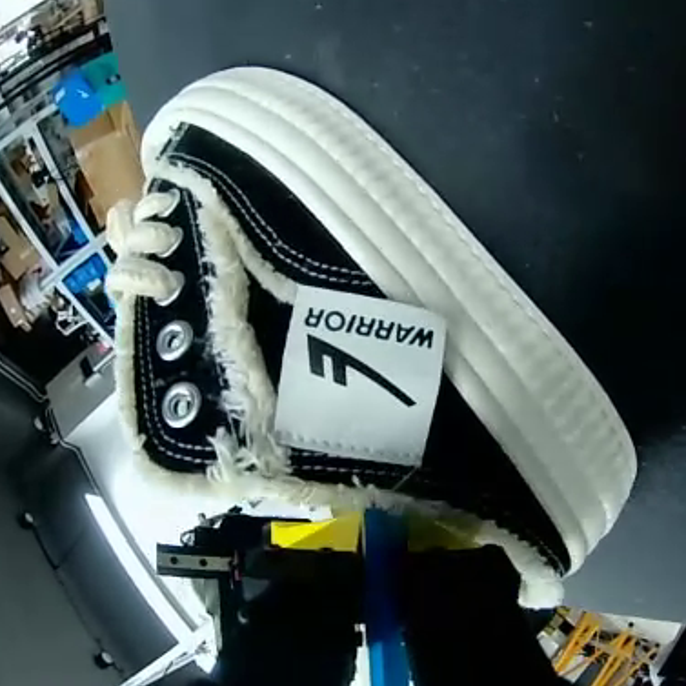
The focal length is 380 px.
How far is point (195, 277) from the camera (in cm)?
9.9
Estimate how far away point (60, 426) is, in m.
2.58
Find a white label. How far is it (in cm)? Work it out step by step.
Pixel: (364, 355)
Opposite edges: (282, 363), (438, 392)
Apparent size = sqrt((438 - 282)^2 + (392 - 363)^2) = 159 px
Actual size: about 3.5 cm
Distance from the camera = focal length * actual size / apparent size = 380 * 3.5 / 159 = 8.4 cm
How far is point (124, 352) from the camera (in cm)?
9.2
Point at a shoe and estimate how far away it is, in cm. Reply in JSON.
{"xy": [281, 201], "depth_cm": 9.9}
